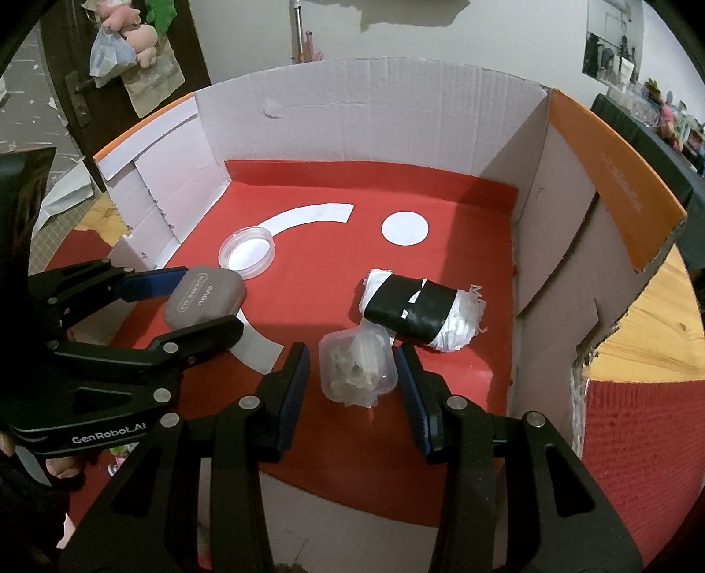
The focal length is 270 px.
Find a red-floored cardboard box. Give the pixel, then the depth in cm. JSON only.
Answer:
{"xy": [441, 132], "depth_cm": 15.3}

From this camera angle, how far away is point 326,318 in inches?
5.94

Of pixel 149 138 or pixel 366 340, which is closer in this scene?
pixel 366 340

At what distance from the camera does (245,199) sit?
8.97 inches

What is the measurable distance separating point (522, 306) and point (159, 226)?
0.898ft

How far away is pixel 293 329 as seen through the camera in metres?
0.148

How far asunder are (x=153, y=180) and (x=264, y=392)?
0.194 metres

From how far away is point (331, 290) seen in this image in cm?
16.2

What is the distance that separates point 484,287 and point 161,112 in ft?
0.885

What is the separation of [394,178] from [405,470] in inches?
7.36

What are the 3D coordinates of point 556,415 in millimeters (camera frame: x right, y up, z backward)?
(76, -49, -69)

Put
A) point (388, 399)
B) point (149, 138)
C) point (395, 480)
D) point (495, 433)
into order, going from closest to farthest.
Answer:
1. point (495, 433)
2. point (395, 480)
3. point (388, 399)
4. point (149, 138)

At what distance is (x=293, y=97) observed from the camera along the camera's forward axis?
0.166 meters

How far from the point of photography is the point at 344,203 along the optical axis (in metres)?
0.206

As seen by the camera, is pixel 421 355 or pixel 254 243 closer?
pixel 421 355

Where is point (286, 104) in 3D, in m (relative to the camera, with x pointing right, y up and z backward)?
(-0.049, 0.135, -0.171)

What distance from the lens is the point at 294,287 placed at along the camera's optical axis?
0.544 feet

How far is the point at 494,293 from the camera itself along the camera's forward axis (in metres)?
0.144
